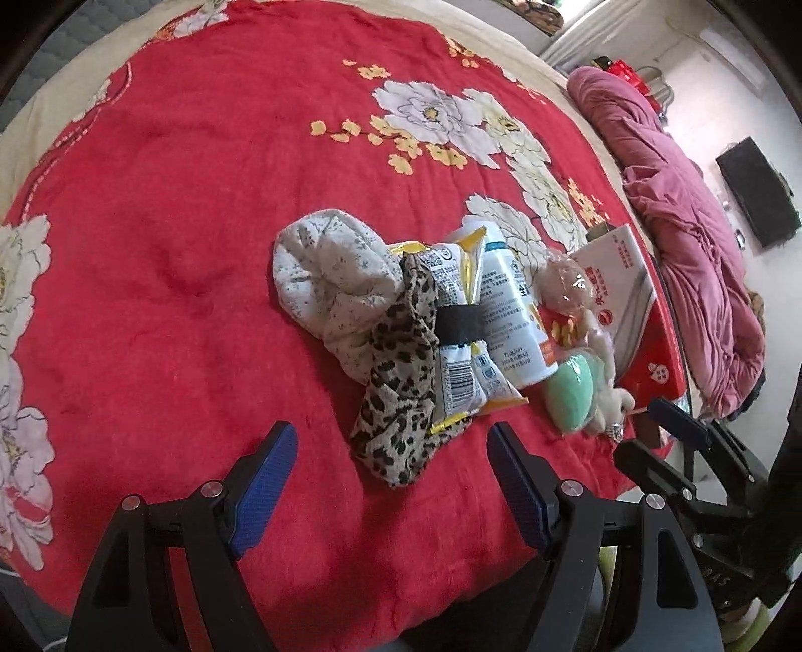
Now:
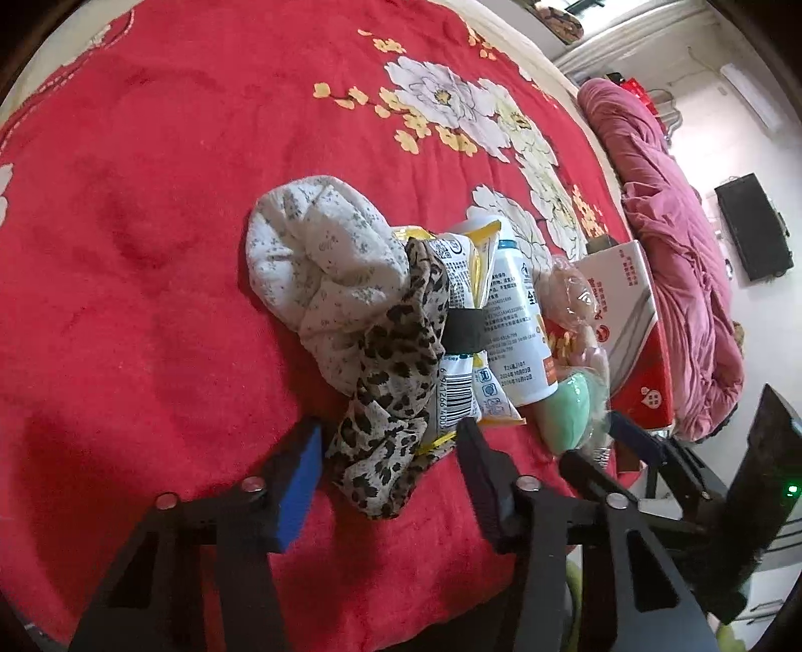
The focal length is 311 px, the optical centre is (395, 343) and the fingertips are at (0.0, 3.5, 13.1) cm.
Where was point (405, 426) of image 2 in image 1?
[414, 405]
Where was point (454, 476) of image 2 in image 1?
[468, 456]
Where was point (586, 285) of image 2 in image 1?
[580, 272]
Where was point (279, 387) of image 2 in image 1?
[310, 382]
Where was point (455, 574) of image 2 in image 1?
[475, 547]
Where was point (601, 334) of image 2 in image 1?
[604, 317]
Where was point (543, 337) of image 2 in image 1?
[537, 324]
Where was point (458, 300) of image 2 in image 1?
[451, 299]
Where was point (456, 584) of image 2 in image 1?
[476, 557]
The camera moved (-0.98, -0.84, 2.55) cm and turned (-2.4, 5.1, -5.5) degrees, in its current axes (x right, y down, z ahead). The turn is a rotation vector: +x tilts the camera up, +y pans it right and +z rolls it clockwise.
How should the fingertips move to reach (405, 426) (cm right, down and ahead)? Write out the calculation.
In image 1: (414, 405)
Lens distortion: small
Corrected for the turn = (414, 405) rotated by (2.4, -5.1, 5.5) degrees = (381, 392)
Shift in y = 392 − 426 = -34 px
Pixels from centre = 392 − 343 = 49 px
Depth = (focal length × move down − pixels from centre × move ahead) / shift = (311 × (-0.84) − 49 × 2.55) / (-34) = (-261.24 − 124.95) / (-34) = -386.19 / (-34) = 11.4 cm
Right of the camera = (x − centre x) × depth / focal length = (405 − 395) × 11.4 / 311 = 0.4 cm
Down from the camera = (y − centre y) × depth / focal length = (426 − 343) × 11.4 / 311 = 3.0 cm
Offset = (right, down, depth) − fingertips = (0.4, 3.0, 11.4) − (0.0, 3.5, 13.1) = (0.4, -0.5, -1.7) cm
Would closing now pinch that exact spot? yes
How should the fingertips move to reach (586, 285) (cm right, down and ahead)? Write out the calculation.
In image 1: (580, 272)
Lens distortion: noticeable, but triangulation still works here
Corrected for the turn = (580, 272) rotated by (2.4, -5.1, 5.5) degrees = (552, 278)
Shift in x = 552 − 586 = -34 px
Pixels from centre = 552 − 395 = 157 px
Depth = (focal length × move right − pixels from centre × move ahead) / shift = (311 × (-0.98) − 157 × 2.55) / (-34) = (-304.78 − 400.35) / (-34) = -705.13 / (-34) = 20.7 cm
Right of the camera ≈ 15.0 cm
Down from the camera ≈ -4.6 cm
Offset = (right, down, depth) − fingertips = (15.0, -4.6, 20.7) − (0.0, 3.5, 13.1) = (15.0, -8.1, 7.6) cm
Would closing now pinch that exact spot? no
